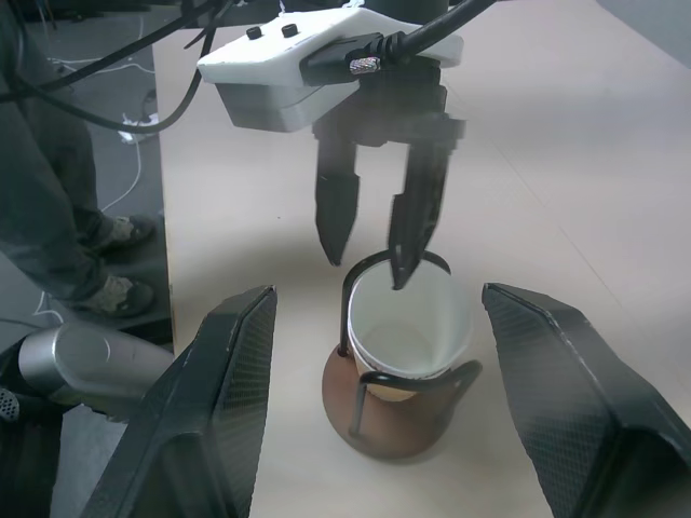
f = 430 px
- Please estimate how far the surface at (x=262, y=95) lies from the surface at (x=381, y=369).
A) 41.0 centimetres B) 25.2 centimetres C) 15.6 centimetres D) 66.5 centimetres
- C
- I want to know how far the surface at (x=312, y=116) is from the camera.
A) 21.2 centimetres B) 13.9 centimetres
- B
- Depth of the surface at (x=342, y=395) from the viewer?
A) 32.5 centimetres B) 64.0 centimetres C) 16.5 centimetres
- A
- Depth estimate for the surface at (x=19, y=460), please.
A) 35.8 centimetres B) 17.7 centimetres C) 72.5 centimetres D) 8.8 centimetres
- A
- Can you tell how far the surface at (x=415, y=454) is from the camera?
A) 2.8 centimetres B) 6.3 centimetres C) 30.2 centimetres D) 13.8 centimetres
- C
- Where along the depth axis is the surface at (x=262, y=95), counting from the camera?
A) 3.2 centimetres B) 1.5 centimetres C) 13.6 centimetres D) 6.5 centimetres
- C
